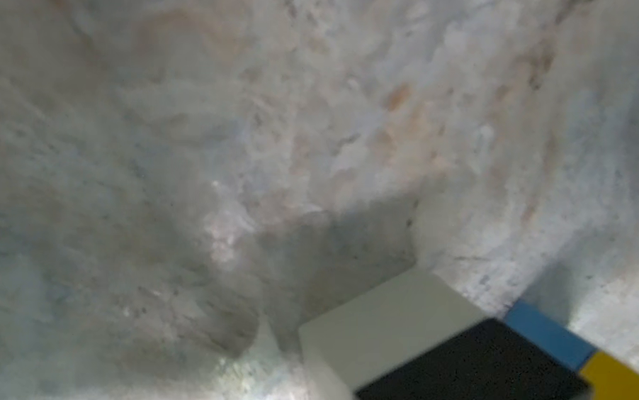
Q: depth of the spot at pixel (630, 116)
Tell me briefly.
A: About 14.0 centimeters.
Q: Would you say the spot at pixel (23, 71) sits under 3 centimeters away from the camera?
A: no
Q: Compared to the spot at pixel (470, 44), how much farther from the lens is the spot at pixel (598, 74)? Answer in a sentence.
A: That's about 2.4 centimeters.
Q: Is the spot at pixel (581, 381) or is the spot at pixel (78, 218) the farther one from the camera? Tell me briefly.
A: Farther: the spot at pixel (581, 381)
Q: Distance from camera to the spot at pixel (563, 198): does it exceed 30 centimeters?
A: no
